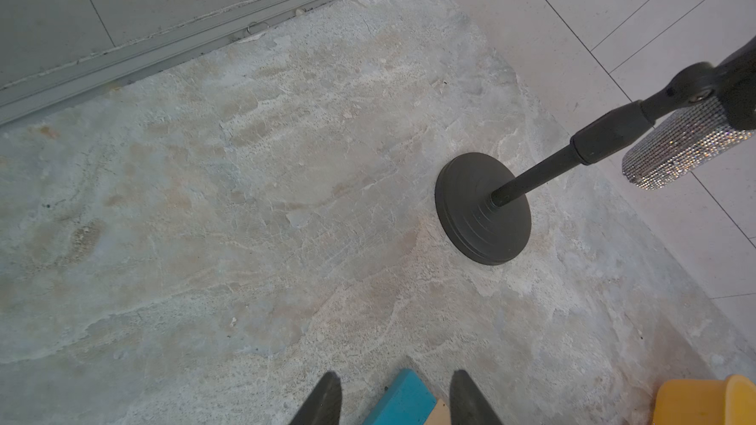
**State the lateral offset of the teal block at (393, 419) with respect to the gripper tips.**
2 millimetres left

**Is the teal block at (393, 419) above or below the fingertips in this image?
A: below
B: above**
A: below

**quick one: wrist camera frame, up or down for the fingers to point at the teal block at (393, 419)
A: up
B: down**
B: down

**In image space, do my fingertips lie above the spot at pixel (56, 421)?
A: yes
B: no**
A: yes

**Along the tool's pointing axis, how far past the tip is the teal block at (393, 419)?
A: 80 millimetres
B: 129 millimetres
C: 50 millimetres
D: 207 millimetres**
C: 50 millimetres

